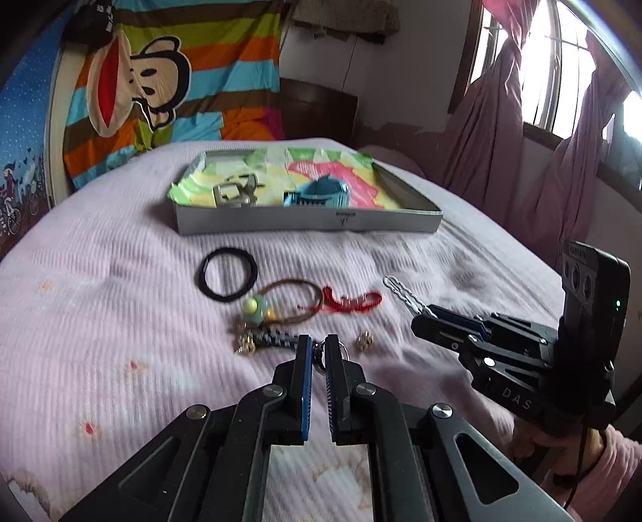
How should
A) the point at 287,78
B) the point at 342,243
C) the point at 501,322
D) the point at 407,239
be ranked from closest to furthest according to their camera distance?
the point at 501,322
the point at 342,243
the point at 407,239
the point at 287,78

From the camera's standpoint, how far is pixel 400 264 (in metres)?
0.26

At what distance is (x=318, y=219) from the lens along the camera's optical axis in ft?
0.85

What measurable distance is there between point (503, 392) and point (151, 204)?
356 mm

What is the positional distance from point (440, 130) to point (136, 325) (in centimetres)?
141.2

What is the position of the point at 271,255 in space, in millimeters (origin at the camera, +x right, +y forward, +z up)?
(-43, 227, 23)

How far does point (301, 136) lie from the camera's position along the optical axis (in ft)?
5.02

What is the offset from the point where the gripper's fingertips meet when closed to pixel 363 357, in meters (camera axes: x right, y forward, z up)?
(0.036, 0.051, -0.024)

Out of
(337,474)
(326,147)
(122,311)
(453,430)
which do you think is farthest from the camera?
(326,147)

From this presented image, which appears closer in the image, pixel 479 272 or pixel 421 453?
pixel 421 453

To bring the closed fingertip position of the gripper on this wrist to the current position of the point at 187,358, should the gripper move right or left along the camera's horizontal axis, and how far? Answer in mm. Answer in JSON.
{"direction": "left", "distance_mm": 79}

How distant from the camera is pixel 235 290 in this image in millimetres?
202

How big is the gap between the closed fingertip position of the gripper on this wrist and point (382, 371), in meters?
0.07

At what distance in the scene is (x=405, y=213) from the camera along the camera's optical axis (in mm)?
285

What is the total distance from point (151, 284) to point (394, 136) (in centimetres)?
160.3

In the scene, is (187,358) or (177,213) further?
(177,213)

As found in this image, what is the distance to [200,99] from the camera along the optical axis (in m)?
0.99

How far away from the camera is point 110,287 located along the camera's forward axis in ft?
0.45

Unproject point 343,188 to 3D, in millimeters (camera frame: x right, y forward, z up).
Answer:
(32, 288, 112)

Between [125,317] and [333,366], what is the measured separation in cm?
13.9

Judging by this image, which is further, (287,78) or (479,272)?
(287,78)

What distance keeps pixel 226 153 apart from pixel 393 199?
0.31m

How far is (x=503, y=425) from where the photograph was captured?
0.435 ft

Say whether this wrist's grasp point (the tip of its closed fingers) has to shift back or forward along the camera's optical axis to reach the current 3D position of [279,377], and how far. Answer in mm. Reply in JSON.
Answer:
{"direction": "back", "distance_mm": 40}

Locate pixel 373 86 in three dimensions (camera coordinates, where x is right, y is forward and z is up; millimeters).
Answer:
(420, 1400, 1443)

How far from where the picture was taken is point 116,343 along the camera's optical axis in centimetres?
11.0

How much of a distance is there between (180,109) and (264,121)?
20.12 inches
